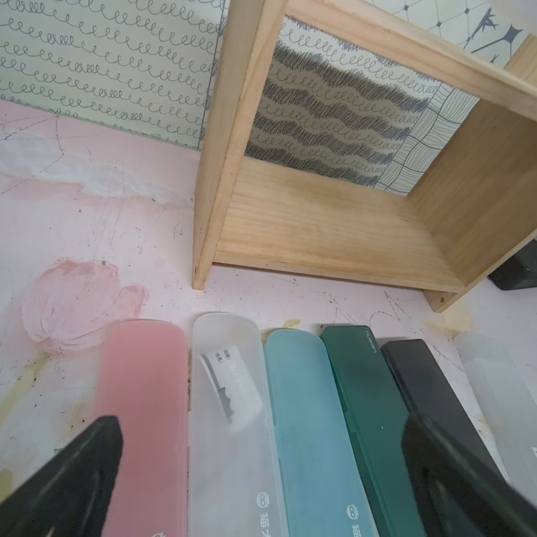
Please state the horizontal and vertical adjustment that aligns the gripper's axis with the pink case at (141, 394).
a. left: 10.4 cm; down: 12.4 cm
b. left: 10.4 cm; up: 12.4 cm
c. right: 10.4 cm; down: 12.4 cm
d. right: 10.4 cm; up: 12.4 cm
a
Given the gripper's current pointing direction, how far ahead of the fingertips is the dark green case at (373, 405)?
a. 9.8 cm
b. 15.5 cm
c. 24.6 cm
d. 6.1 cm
b
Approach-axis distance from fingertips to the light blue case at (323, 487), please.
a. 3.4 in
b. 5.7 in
a
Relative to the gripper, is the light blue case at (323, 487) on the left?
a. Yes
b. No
b
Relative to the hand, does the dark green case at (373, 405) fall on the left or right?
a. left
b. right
b
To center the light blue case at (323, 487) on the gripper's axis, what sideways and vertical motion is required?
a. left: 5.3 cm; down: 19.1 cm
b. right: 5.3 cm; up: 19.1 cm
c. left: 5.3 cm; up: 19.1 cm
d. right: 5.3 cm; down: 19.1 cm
d
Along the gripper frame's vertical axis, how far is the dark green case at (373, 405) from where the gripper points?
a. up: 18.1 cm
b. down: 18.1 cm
b
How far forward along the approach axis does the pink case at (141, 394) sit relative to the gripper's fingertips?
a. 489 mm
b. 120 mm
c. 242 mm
b
